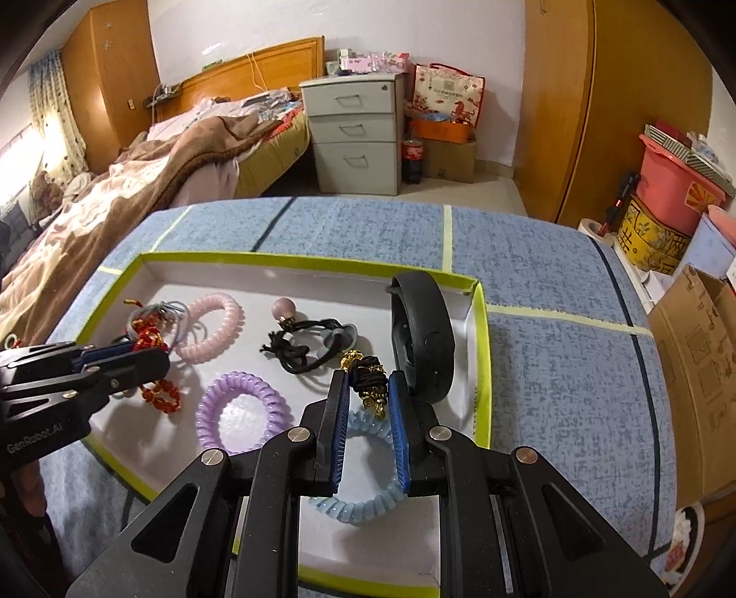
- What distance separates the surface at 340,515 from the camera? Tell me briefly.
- 9.8 cm, roughly.
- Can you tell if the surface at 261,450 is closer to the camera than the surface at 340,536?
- Yes
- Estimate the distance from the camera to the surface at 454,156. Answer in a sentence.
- I'd say 122.6 cm.
